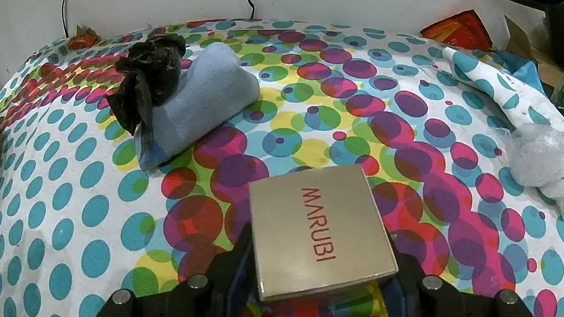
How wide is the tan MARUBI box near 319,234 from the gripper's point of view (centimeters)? 4.3
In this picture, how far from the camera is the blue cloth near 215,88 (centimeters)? 15.3
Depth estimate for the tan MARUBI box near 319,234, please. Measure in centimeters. 8.4
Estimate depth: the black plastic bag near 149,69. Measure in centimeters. 12.6
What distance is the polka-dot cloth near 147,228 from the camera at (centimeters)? 12.5
